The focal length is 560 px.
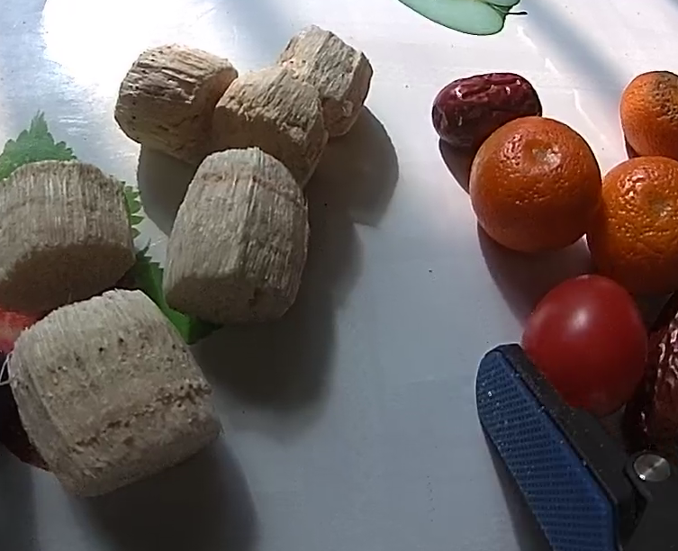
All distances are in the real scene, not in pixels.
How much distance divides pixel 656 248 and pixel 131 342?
0.381 feet

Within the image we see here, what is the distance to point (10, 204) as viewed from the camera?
3.73 inches

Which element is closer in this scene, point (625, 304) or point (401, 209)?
point (625, 304)

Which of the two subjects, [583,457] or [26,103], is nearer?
[583,457]

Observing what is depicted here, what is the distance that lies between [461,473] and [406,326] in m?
0.036

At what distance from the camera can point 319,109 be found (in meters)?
0.122

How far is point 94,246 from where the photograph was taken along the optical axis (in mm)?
99

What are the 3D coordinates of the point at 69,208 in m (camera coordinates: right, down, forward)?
(-0.051, -0.012, 0.097)

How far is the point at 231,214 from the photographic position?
0.104 metres

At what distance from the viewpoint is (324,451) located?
4.41 inches

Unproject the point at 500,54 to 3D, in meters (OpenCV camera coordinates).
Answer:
(0.058, -0.073, 0.174)

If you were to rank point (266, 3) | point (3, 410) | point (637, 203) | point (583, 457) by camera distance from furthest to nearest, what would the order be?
point (266, 3)
point (637, 203)
point (3, 410)
point (583, 457)

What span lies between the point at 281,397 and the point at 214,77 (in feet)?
0.241

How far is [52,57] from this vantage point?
147 mm

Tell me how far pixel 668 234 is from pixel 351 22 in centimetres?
11.9

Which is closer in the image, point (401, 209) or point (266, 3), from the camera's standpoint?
point (401, 209)

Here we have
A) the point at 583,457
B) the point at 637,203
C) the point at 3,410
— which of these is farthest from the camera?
the point at 637,203

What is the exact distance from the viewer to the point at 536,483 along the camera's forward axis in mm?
93

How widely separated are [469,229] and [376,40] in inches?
2.83

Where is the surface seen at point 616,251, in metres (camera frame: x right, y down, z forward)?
(0.068, -0.003, 0.124)

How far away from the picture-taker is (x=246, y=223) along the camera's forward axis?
0.340 ft

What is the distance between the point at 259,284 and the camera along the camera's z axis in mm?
104
